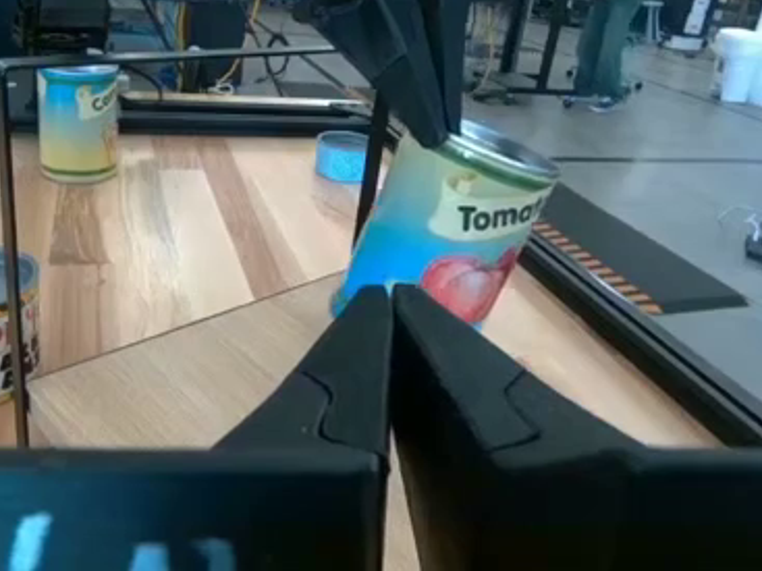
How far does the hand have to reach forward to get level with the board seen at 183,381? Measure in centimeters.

Approximately 14 centimeters

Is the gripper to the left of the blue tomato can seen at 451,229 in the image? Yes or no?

Yes

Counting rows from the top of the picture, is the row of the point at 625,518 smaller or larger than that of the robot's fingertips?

Larger

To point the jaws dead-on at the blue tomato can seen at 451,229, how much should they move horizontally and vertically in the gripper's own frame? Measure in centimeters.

Right: 4 centimeters, then down: 4 centimeters

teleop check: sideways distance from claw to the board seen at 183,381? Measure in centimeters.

Left: 7 centimeters

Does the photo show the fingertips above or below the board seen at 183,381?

Above

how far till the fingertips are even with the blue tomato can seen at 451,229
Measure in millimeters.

Approximately 144 millimeters

